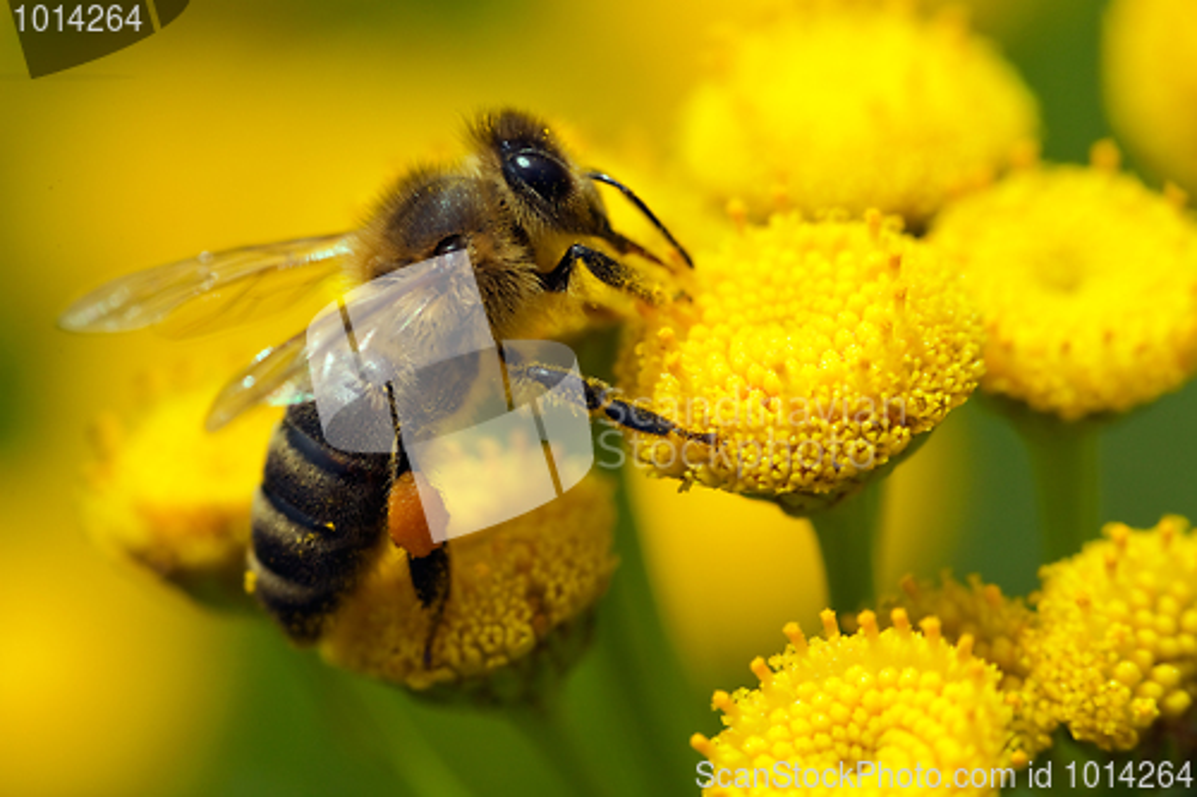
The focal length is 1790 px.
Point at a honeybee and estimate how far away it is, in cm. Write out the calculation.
Location: (410, 226)
Endpoints: (247, 566), (573, 163)
Size in pixels = √((573 - 247)² + (566 - 163)²) = 518 px
True size ≈ 1.3 cm
Depth = focal length × true size / size in pixels = 1790 × 1.3 / 518 = 4.5 cm
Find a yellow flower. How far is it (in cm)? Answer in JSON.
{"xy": [803, 357], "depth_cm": 4.0}
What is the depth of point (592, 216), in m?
0.04
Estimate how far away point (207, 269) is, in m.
0.05
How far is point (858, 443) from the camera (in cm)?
3.9
